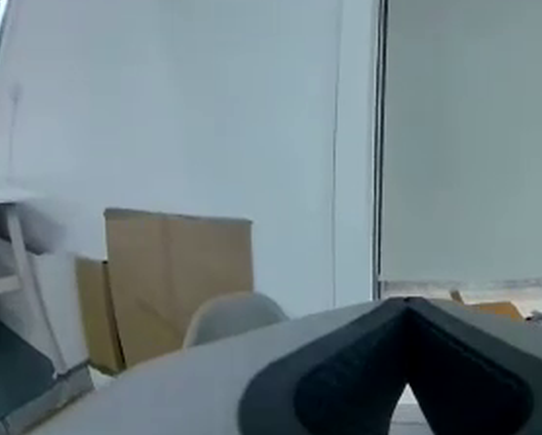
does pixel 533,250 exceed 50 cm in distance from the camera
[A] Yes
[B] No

A

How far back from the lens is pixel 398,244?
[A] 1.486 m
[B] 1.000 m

B

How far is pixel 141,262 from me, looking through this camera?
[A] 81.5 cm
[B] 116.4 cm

B

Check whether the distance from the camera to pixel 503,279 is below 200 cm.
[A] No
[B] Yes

B

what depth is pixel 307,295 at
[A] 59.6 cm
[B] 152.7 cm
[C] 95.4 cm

C

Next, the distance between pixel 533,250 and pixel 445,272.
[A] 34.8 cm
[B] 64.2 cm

A

